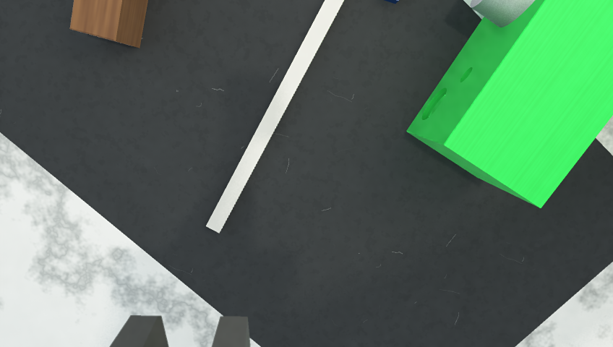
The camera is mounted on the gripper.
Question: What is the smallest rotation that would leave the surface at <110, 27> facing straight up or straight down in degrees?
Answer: 0

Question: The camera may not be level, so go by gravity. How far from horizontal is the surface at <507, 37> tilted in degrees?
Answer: 90

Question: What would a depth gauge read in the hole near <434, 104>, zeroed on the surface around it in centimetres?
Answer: 0.5

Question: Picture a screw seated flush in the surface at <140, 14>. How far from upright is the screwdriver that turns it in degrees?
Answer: 90

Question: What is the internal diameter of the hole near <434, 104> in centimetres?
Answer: 2.7

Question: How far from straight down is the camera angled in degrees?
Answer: 11

